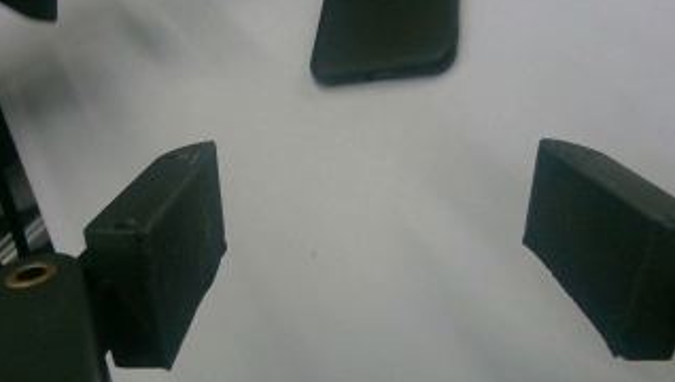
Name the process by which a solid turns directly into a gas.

Sublimation

What distance separates the surface at (648, 342) from the camera? Roughly is fine.

From the viewpoint of this photo, the surface at (648, 342) is 76 mm away.

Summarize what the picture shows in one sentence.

An open gripper with dark fingers is held over a pale surface, with a flat black, round-cornered object partly visible at the top.

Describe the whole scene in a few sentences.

Two dark gripper fingers reach in from the left and right over a plain whitish surface. Between them, at the top edge, is part of a flat black object with rounded corners that looks like a phone or a phone case. Another dark shape is partly visible in the top left corner, and darker background shows past the surface's edge on the left.

Give me the depth of the point at pixel (389, 1). Roughly is fine.

The depth at the point at pixel (389, 1) is 244 mm.

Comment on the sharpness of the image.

Somewhat soft and slightly blurry

